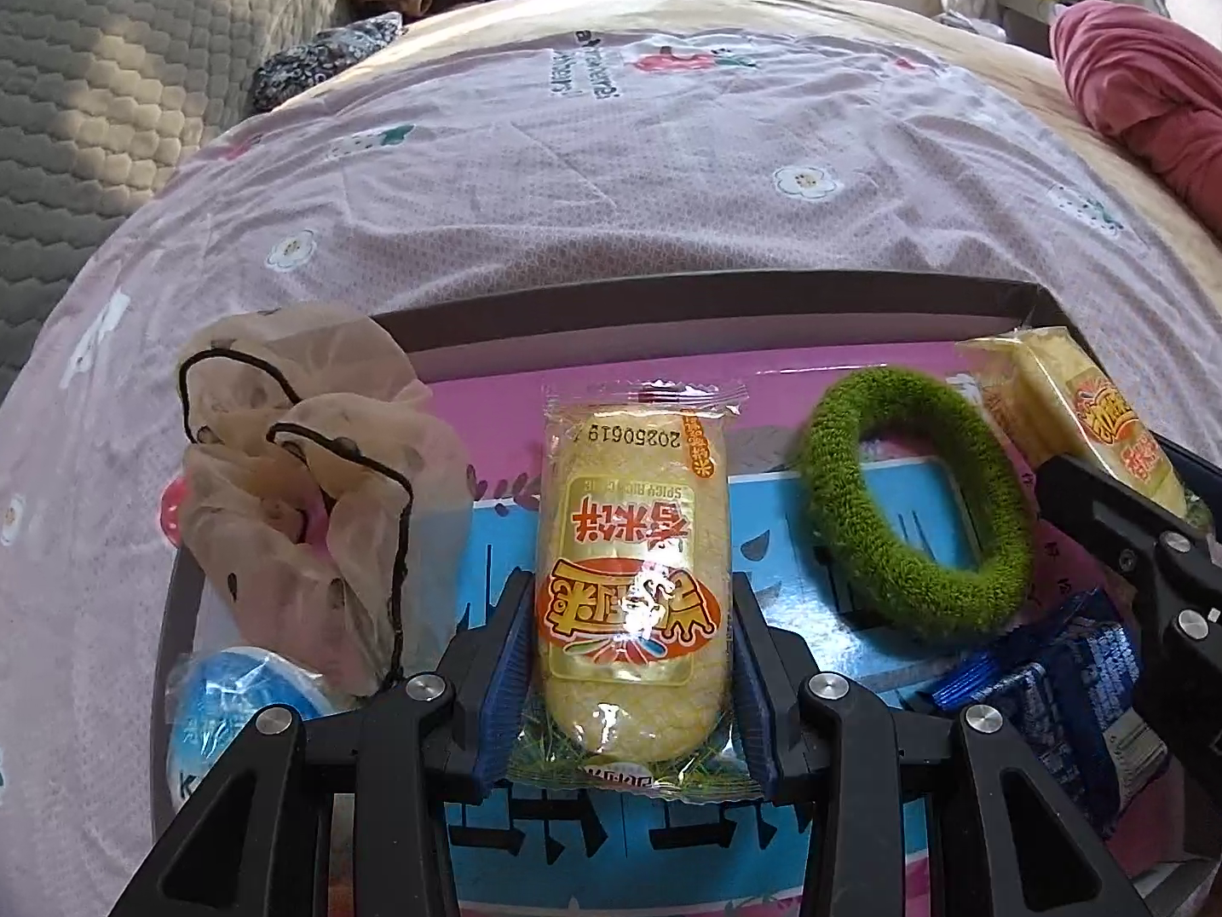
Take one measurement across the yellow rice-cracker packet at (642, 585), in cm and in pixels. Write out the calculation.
True span ≈ 3.7 cm
Endpoints: (537, 582), (729, 588)
Span in pixels = √((729 - 537)² + (588 - 582)²) = 192 px
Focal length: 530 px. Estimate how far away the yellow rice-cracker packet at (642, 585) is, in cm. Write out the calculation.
Distance = focal length · true span / span in pixels = 530 · 3.7 / 192 = 10.2 cm
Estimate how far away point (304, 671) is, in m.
0.086
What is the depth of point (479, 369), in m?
0.170
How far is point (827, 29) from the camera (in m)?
0.553
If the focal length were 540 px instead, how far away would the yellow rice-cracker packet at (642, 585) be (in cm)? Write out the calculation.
Distance = focal length · true span / span in pixels = 540 · 3.7 / 192 = 10.4 cm
